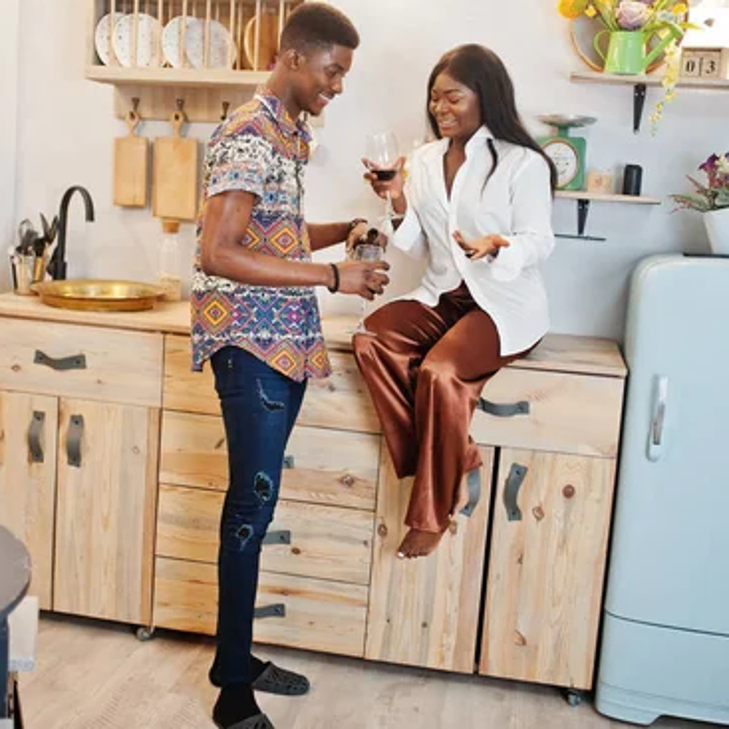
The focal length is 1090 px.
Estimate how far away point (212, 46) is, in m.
3.234
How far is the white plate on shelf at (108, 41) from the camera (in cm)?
326.8
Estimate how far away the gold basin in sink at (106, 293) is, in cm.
320.9
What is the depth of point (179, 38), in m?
3.244
